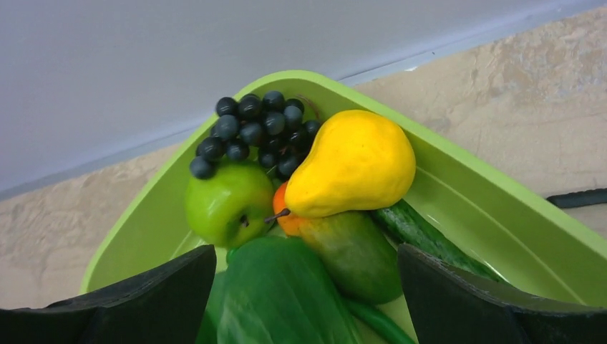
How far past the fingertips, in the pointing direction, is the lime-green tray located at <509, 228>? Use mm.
41 millimeters

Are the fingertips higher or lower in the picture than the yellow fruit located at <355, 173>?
lower

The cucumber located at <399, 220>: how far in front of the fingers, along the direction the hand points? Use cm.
6.1 centimeters

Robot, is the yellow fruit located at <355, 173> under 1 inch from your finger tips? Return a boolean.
false

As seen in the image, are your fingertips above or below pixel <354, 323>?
above

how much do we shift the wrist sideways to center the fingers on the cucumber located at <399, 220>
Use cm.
6.9 centimeters to the right

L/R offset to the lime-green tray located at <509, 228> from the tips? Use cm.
13.5 centimeters to the right

